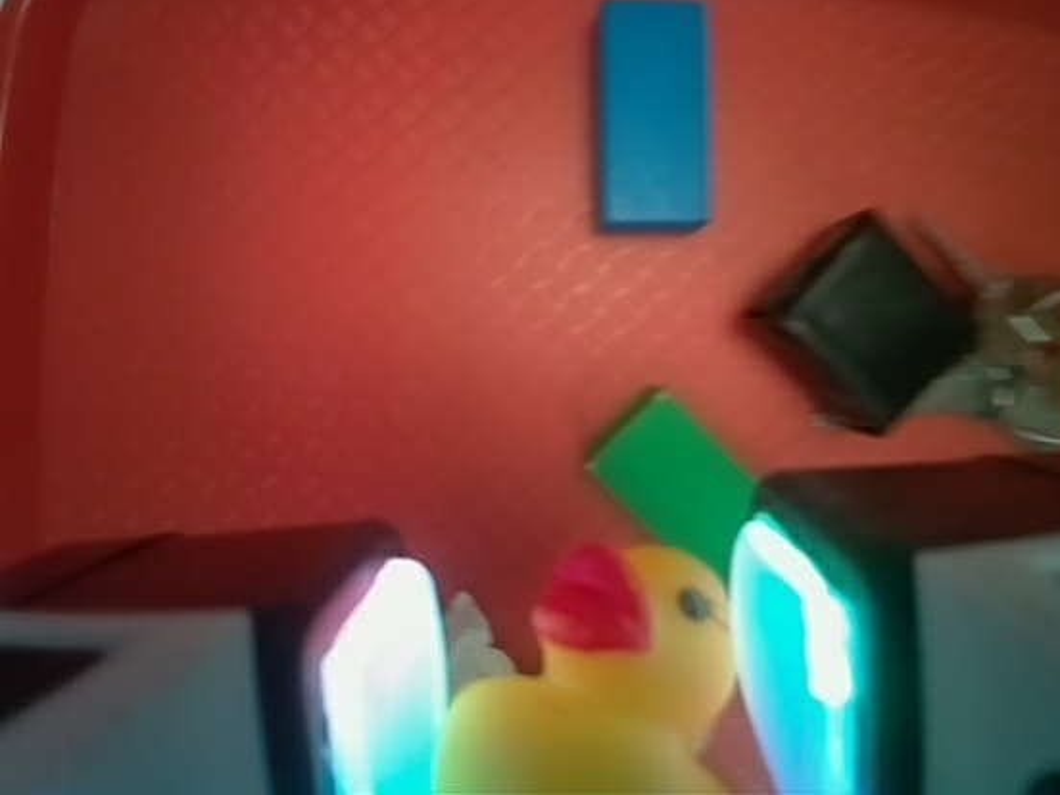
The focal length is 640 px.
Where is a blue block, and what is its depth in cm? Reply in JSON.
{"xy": [655, 37], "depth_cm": 17.2}
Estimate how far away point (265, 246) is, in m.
0.17
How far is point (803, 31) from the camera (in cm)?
18.1
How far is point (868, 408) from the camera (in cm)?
15.6
